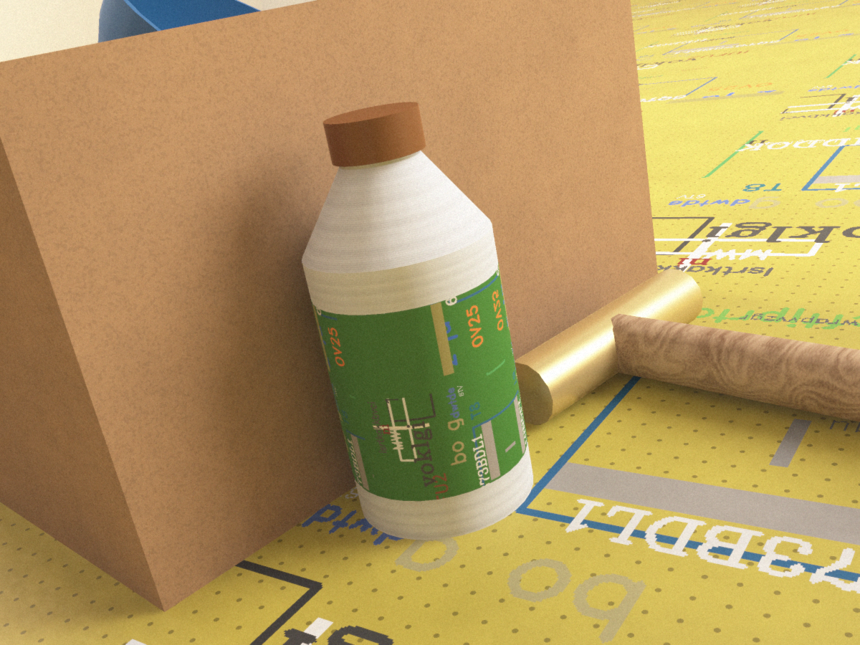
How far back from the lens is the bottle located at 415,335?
around 27.5 cm
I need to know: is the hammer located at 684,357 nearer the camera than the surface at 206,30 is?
nope
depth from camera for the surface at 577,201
around 42.0 cm
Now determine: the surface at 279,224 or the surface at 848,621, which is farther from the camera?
the surface at 279,224
